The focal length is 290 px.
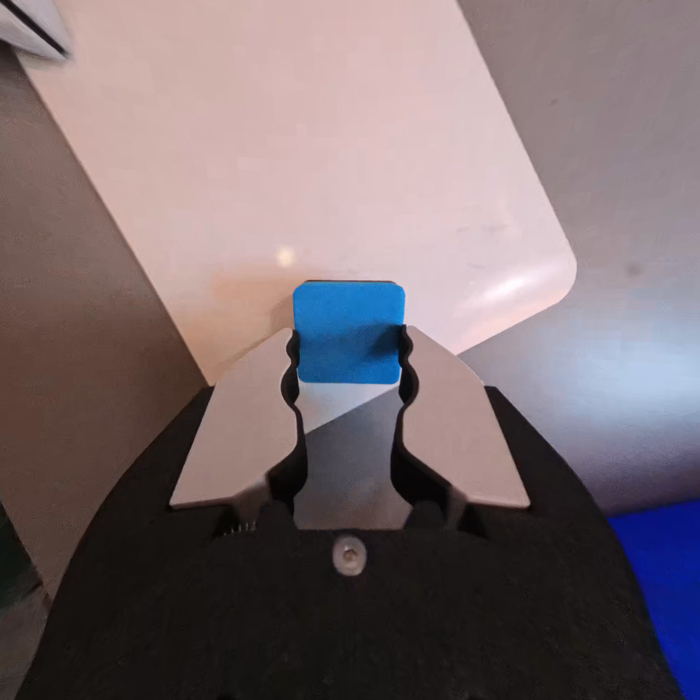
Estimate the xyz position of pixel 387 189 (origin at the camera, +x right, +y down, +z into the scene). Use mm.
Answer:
(22, -94, 171)

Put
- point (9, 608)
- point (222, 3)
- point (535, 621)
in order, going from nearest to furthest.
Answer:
point (535, 621)
point (222, 3)
point (9, 608)

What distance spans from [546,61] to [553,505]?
22.7 centimetres

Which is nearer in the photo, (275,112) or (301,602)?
(301,602)

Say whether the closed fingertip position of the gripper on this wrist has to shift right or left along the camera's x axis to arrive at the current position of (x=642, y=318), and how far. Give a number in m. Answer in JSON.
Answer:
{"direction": "right", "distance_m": 0.174}

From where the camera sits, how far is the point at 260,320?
0.181 m

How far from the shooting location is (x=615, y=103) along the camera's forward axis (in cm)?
16.4

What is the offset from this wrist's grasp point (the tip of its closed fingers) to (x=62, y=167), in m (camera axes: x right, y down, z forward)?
(-0.172, -0.101, 0.031)

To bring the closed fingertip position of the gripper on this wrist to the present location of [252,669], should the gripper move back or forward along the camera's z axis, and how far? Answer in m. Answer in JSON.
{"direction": "back", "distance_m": 0.106}

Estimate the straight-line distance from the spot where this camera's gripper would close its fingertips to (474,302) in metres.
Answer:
0.084

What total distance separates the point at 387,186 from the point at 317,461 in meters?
0.172

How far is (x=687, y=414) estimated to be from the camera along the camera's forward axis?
178 millimetres

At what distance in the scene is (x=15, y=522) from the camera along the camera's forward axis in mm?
196

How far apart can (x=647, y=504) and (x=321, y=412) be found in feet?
0.692

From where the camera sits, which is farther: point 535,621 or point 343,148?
point 343,148

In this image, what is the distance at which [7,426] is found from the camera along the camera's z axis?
191 mm

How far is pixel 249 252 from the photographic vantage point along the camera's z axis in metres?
0.177

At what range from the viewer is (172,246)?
0.584 feet

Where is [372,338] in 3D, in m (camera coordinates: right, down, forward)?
(0.010, -0.005, 0.135)

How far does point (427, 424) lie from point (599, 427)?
169 mm

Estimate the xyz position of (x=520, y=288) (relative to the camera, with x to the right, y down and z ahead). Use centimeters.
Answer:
(10.1, -3.7, 17.5)

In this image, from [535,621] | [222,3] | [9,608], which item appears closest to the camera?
[535,621]

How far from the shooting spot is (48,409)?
0.189m

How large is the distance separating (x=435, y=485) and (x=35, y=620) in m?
0.600

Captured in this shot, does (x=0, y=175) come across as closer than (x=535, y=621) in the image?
No

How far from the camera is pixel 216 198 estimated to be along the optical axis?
0.573 feet

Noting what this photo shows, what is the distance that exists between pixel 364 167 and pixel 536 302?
0.129 meters
